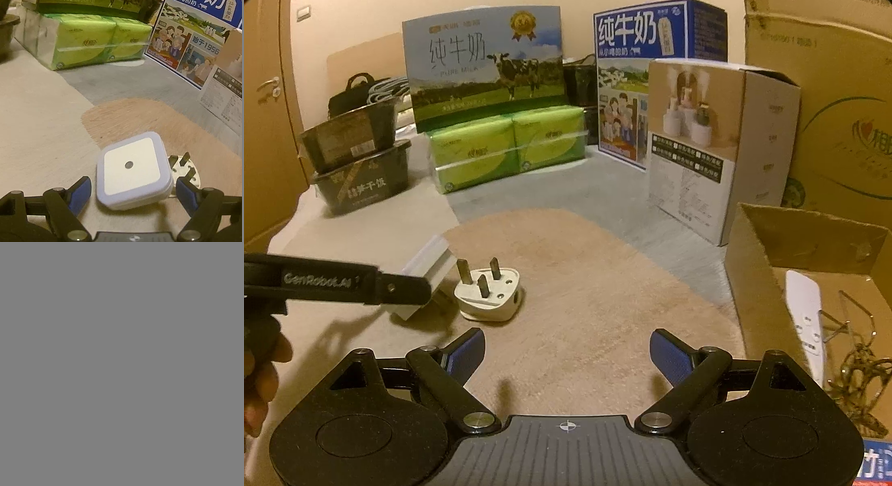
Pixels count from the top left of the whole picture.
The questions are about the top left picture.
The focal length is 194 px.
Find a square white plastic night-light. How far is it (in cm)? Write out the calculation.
Location: (133, 171)
Edge pixels: (95, 185), (168, 161)
Size in pixels = √((168 − 95)² + (185 − 161)²) = 77 px
Real size ≈ 6.6 cm
Distance from the camera = focal length × real size / size in pixels = 194 × 6.6 / 77 = 16.6 cm
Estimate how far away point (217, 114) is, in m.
0.37
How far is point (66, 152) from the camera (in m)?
0.20
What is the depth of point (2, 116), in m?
0.20
